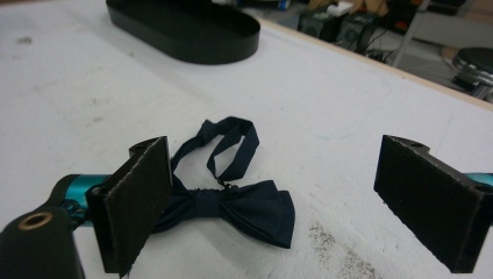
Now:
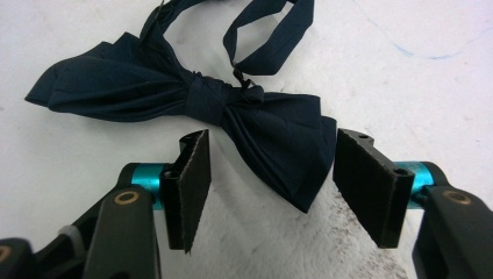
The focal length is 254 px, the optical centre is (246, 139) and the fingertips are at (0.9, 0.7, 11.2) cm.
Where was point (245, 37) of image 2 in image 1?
[220, 161]
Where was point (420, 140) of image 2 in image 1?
[351, 183]
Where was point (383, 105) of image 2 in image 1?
[322, 170]
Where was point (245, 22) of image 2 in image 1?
[219, 153]
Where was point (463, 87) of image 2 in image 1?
[365, 149]
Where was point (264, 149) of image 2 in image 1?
[251, 219]
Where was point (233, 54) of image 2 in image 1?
[214, 172]
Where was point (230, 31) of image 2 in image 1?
[211, 161]
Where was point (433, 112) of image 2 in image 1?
[353, 166]
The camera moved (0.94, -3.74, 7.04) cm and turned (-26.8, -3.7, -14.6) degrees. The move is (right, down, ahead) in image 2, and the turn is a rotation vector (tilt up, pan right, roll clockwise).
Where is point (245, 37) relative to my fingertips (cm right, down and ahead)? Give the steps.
Match in image 1: (220, 161)
Lens distortion: small
Without the rotation = (220, 161) rotated by (26.8, 3.7, 14.6) degrees = (246, 33)
Parallax in y = 33 - 37 = -4 px, too small to triangulate
Depth ≈ 13.7 cm
Right of the camera = (x - centre x) · depth / focal length = (245 - 246) · 13.7 / 254 = -0.1 cm
Down from the camera = (y - centre y) · depth / focal length = (37 - 139) · 13.7 / 254 = -5.5 cm
From the fingertips = (right, down, depth) - fingertips = (-0.1, -5.5, 13.7) - (0.9, 0.7, 11.2) = (-1.0, -6.2, 2.5) cm
Between the fingers? no
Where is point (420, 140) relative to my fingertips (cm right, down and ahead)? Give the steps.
Match in image 1: (351, 183)
Lens distortion: small
Without the rotation = (351, 183) rotated by (26.8, 3.7, 14.6) degrees = (372, 91)
Parallax in y = 91 - 140 = -49 px
Pixels from centre = 91 - 139 = -48 px
Depth = (focal length · move down - pixels from centre · move ahead) / parallax = (254 · (-3.74) - (-48) · 7.04) / (-49) = (-949.96 - (-337.92)) / (-49) = -612.04 / (-49) = 12.5 cm
Right of the camera = (x - centre x) · depth / focal length = (420 - 246) · 12.5 / 254 = 8.6 cm
Down from the camera = (y - centre y) · depth / focal length = (140 - 139) · 12.5 / 254 = 0.0 cm
From the fingertips = (right, down, depth) - fingertips = (8.6, 0.0, 12.5) - (0.9, 0.7, 11.2) = (7.7, -0.7, 1.3) cm
Between the fingers? no
